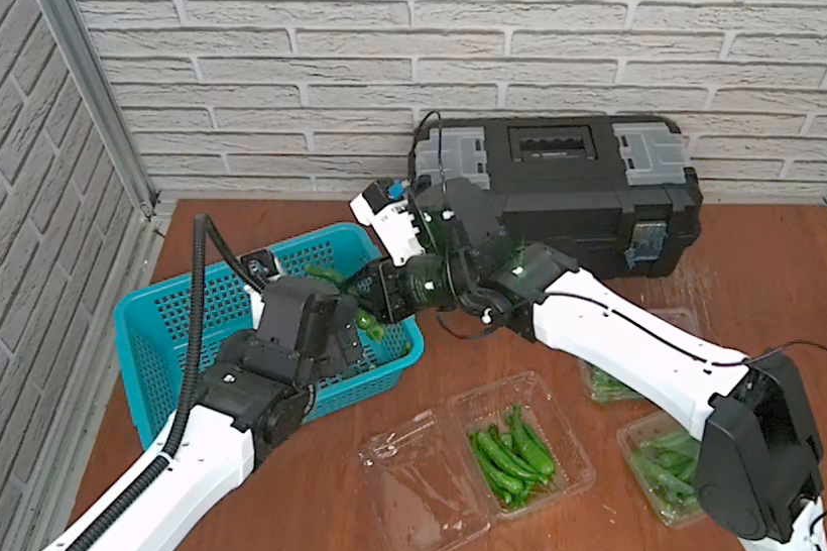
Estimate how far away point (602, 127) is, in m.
1.091
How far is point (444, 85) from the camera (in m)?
1.111
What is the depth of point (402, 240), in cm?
77.6
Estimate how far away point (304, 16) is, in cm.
102.0
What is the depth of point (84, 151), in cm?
108.6
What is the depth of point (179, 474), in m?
0.511
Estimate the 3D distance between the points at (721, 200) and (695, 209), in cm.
28.8
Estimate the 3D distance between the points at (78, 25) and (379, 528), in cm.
78.5
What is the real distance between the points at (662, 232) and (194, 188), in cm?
78.7
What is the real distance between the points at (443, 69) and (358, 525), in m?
0.649
